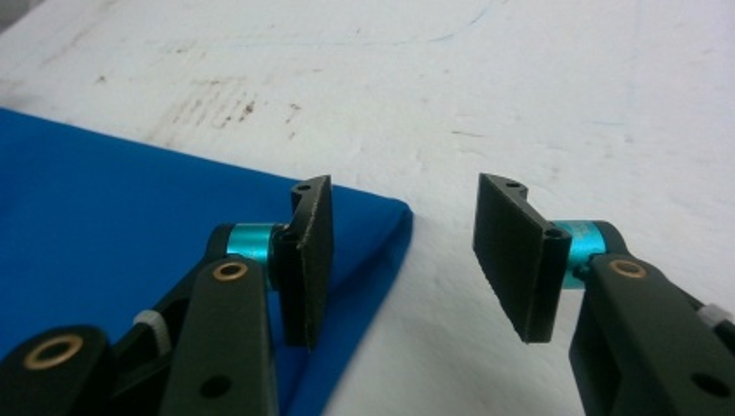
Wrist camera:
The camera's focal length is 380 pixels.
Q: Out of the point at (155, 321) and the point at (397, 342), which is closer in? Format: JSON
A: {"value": "point at (155, 321)"}
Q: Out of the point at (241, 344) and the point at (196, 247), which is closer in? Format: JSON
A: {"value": "point at (241, 344)"}
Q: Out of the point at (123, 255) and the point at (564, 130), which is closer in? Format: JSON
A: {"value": "point at (564, 130)"}
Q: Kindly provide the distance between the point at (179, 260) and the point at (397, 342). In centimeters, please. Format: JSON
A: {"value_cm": 10.6}
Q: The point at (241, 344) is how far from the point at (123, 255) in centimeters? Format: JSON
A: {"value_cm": 16.0}
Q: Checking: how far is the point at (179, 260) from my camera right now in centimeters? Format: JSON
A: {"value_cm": 16.9}
